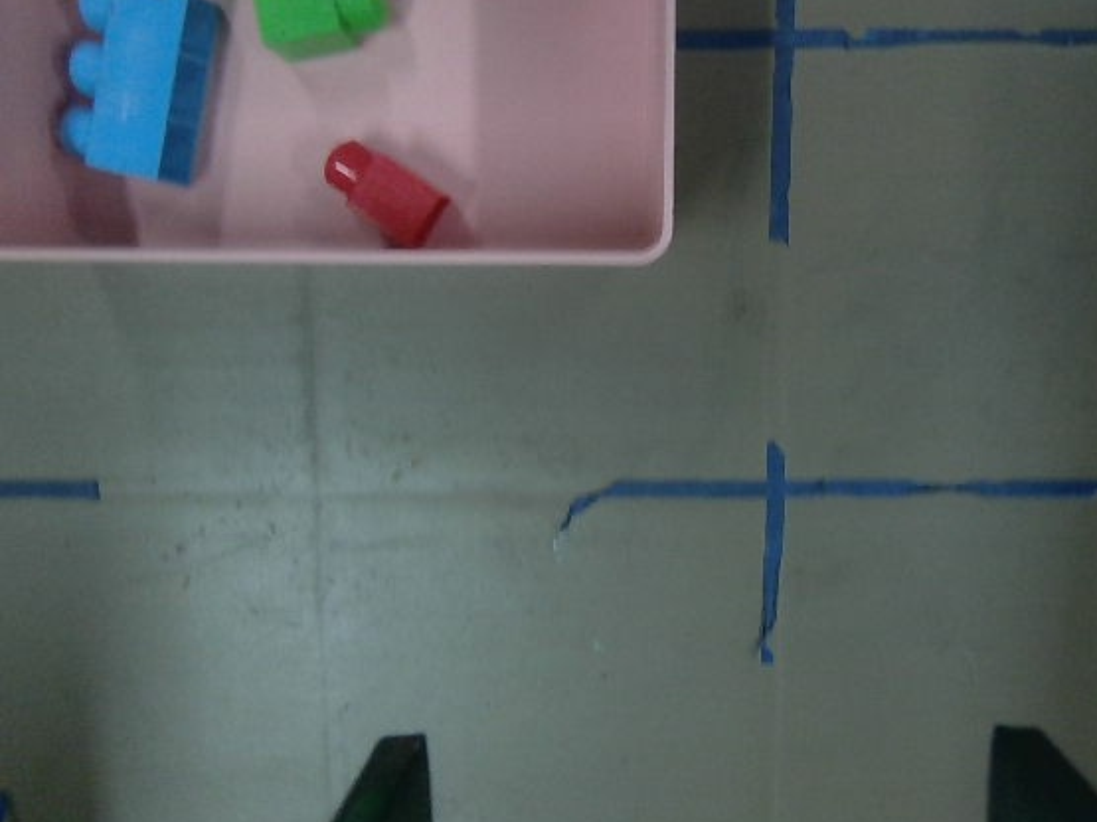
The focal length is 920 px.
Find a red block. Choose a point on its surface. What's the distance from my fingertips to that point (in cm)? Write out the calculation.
Where the fingertips would meet: at (704, 751), depth ≈ 16.0 cm
Red block: at (388, 194), depth ≈ 45.2 cm
Ahead = object depth − fingertip depth = 45.2 − 16.0 = 29.2 cm
Right of the fingertips ≈ -13.4 cm
Down from the fingertips ≈ -16.9 cm
Total distance = √(ahead² + right² + down²) = √(29.2² + (-13.4)² + (-16.9)²) = 36.3 cm
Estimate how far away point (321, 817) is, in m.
0.53
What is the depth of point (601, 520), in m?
0.51
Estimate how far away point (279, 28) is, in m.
0.44
